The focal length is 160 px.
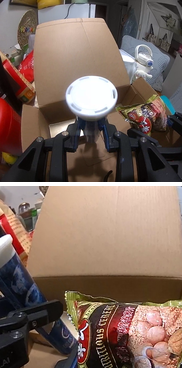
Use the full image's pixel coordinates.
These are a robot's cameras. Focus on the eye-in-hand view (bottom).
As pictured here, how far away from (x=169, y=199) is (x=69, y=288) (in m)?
0.19

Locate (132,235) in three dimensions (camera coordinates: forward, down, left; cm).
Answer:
(20.0, -5.3, -5.0)

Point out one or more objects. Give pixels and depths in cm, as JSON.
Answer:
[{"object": "slanted blue tube", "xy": [19, 290], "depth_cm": 11.8}, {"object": "brown corrugated cardboard box", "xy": [110, 226], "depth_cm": 21.3}]

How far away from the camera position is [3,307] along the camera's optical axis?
0.14m

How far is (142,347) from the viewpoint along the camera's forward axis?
0.07 metres

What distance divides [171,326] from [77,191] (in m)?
0.25

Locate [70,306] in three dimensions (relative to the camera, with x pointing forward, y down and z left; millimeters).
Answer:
(116, 20, 15)

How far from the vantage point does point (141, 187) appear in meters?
0.21

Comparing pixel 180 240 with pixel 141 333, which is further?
pixel 180 240

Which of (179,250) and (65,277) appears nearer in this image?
(179,250)

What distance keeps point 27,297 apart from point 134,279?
0.407ft

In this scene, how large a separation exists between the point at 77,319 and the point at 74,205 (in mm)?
200

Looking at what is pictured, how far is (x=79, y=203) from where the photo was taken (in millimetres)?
241

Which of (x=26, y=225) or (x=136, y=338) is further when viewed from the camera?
(x=26, y=225)

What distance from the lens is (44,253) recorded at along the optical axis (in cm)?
24.2

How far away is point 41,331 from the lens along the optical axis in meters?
0.15

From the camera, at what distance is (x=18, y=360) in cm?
7.2

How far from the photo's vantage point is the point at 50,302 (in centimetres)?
13.8
